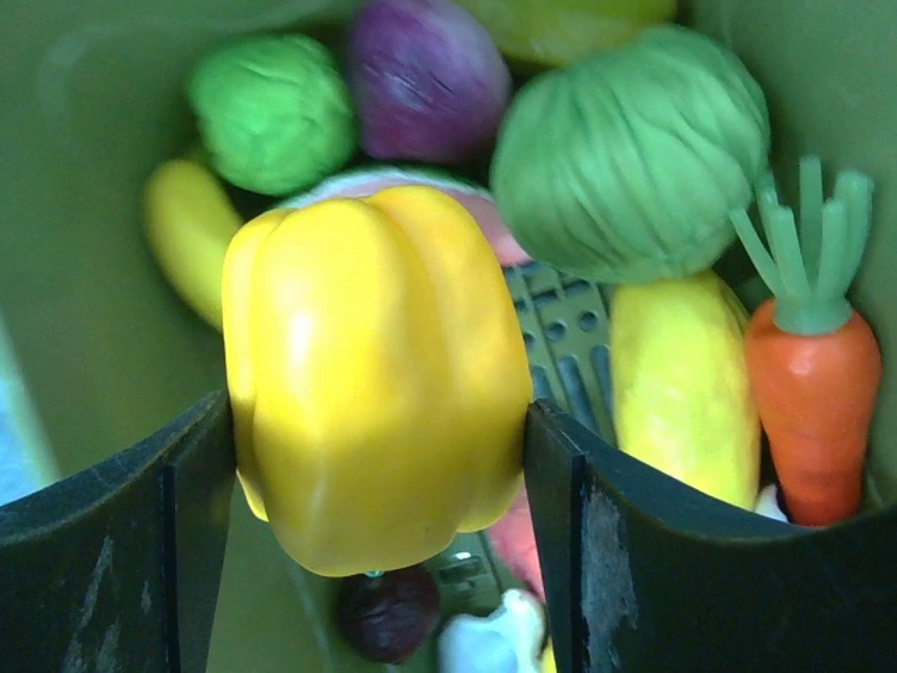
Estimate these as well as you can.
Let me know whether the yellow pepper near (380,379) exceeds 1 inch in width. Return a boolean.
True

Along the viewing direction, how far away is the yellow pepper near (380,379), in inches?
4.7 inches from the camera.

